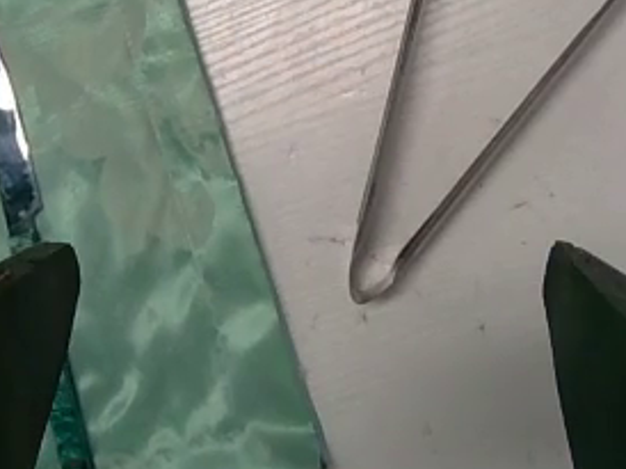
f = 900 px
(1) depth of pixel column 432, row 83
In meters, please.
Solution: approx. 0.378 metres
(2) depth of pixel column 551, row 399
In meters, please.
Solution: approx. 0.387 metres
(3) depth of pixel column 469, row 451
In meters, please.
Solution: approx. 0.394 metres
